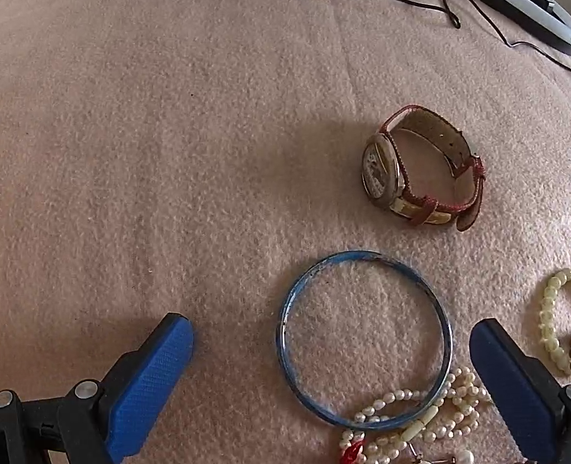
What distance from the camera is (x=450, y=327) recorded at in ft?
0.41

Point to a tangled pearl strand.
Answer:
(461,405)

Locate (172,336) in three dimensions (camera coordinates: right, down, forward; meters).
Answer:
(-0.036, 0.033, 0.100)

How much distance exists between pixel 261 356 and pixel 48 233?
101mm

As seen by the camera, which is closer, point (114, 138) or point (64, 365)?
point (64, 365)

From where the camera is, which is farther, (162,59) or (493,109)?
(493,109)

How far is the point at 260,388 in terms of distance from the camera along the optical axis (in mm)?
109

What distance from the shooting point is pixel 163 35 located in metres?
0.17

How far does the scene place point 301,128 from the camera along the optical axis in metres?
0.15

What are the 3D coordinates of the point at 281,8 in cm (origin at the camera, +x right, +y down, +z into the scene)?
(-0.7, -14.9, 19.3)

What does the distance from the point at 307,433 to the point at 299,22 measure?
8.74 inches

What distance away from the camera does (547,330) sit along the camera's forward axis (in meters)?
0.13

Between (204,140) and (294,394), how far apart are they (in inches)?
4.32

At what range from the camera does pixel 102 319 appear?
0.11 metres

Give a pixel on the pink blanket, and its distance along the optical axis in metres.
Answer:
(161, 140), 0.141 metres

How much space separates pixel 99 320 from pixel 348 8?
0.803 feet

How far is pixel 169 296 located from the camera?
118mm

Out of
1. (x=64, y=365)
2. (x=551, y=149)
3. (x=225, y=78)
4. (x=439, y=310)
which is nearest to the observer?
(x=64, y=365)

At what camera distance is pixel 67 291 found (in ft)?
0.37
